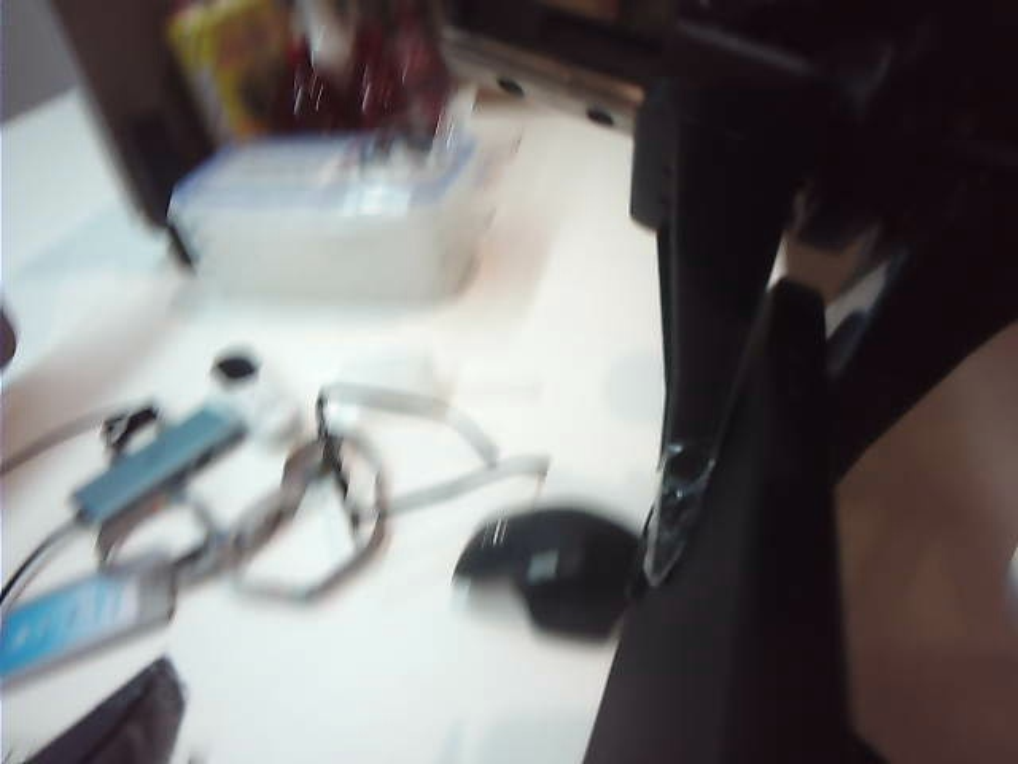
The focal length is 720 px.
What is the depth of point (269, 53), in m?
0.855
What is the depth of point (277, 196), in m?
0.686
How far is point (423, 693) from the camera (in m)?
0.404
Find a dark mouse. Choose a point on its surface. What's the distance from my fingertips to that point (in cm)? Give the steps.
Where the fingertips would meet: pixel (451, 673), depth ≈ 9.5 cm
Dark mouse: pixel (567, 557), depth ≈ 41.1 cm
Ahead = object depth − fingertip depth = 41.1 − 9.5 = 31.6 cm
Right of the fingertips ≈ 3.5 cm
Down from the fingertips ≈ 6.1 cm
Straight-line distance = √(ahead² + right² + down²) = √(31.6² + 3.5² + 6.1²) = 32.4 cm
